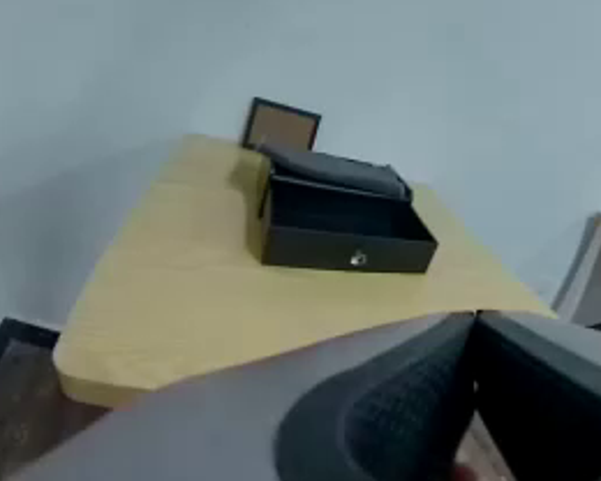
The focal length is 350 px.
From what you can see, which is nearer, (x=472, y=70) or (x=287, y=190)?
(x=287, y=190)

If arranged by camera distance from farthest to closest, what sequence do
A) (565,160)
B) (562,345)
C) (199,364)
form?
(565,160) > (199,364) > (562,345)

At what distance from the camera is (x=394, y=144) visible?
812 millimetres

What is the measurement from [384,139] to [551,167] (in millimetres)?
574

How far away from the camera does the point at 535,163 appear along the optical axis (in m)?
0.86

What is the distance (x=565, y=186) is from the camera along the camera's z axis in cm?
91.6

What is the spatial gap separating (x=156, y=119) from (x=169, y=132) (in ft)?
0.13

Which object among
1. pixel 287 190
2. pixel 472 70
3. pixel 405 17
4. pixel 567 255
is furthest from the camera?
pixel 567 255

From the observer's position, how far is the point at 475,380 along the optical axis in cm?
10.5

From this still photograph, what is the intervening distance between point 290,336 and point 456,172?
68.8 cm

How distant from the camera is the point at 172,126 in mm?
774

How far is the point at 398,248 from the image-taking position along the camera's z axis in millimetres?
473

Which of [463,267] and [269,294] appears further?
[463,267]

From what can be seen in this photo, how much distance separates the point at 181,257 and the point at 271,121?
42.3 centimetres

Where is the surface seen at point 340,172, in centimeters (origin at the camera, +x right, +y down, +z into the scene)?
(6.2, -10.9, 57.5)

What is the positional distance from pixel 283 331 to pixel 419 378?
12.17 inches

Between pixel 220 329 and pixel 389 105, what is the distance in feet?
2.02

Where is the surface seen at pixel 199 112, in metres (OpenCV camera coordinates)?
(-0.226, -0.256, 0.761)

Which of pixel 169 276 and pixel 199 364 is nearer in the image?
pixel 199 364

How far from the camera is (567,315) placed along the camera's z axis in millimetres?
1190

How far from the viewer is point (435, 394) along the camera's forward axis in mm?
91

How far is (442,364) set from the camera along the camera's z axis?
9.2 centimetres

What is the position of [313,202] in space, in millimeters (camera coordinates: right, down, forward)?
(18, -58, 570)
